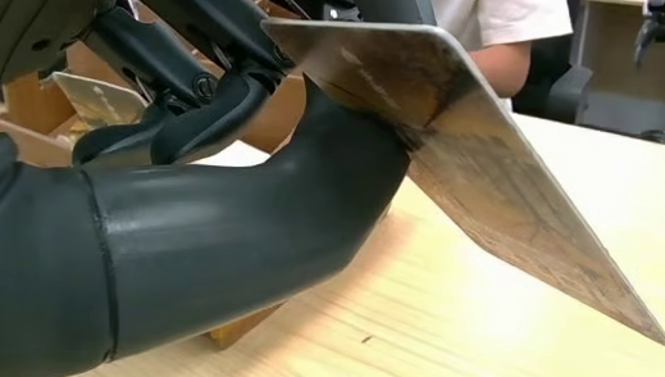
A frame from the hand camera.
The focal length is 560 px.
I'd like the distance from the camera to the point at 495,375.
Around 24.0cm.
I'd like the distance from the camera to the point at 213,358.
Around 25.1cm.
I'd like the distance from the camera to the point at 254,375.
Around 24.3cm.
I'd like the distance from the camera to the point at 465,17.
Around 87.9cm.
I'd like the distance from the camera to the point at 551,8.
Around 81.2cm.
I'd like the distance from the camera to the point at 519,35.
Around 82.0cm.
